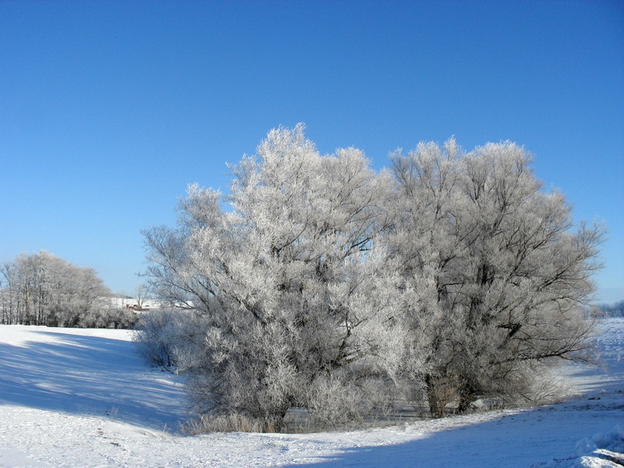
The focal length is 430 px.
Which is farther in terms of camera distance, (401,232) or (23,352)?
(23,352)

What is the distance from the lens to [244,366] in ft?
47.7

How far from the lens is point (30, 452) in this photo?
8.77 m

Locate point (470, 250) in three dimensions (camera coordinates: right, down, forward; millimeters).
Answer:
(6914, 730, 18750)

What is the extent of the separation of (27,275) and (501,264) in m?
67.4

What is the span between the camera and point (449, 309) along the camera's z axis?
1814 centimetres

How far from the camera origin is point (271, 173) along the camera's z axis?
16656 millimetres

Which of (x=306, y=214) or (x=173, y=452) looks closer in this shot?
(x=173, y=452)

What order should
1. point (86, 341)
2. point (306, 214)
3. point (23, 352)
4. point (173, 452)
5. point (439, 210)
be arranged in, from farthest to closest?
point (86, 341), point (23, 352), point (439, 210), point (306, 214), point (173, 452)

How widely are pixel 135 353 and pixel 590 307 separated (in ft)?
119

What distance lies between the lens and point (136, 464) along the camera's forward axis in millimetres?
7613

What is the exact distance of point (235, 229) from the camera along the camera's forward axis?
1577cm

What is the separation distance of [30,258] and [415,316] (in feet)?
215

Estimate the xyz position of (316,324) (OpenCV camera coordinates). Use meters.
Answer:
(0.15, 3.11, 14.86)

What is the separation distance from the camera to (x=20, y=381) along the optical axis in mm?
20875

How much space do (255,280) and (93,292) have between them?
206 feet

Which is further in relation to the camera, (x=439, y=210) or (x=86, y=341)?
(x=86, y=341)

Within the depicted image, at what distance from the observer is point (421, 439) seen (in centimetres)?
1008

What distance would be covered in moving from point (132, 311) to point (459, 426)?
6569 cm

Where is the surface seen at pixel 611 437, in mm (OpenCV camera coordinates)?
(3778, 2576, 5438)

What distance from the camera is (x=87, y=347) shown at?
38594mm

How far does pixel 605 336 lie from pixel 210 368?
35105 mm

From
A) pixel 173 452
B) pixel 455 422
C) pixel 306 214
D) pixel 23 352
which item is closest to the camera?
pixel 173 452
